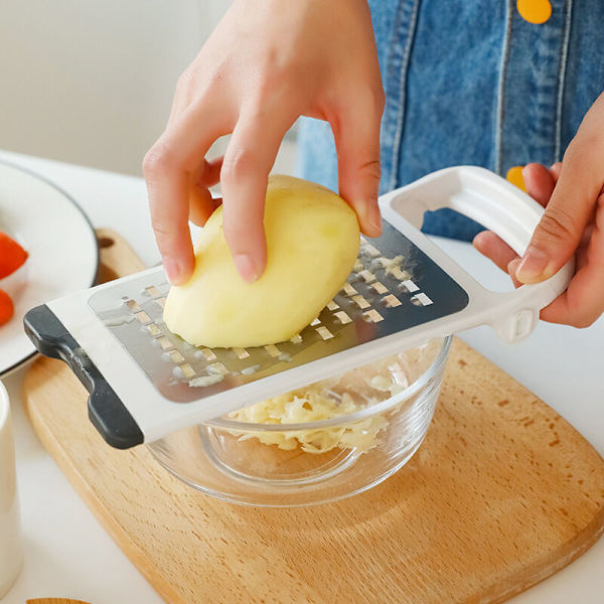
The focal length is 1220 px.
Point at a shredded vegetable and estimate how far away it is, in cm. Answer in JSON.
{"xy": [325, 410], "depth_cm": 66.3}
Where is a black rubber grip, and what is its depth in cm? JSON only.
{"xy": [87, 374], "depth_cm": 54.7}
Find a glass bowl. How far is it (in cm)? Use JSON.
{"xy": [319, 446], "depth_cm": 66.5}
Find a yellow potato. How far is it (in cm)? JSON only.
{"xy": [285, 279], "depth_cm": 58.1}
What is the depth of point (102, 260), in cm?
83.6
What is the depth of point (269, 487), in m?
0.642
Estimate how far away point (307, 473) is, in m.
0.658
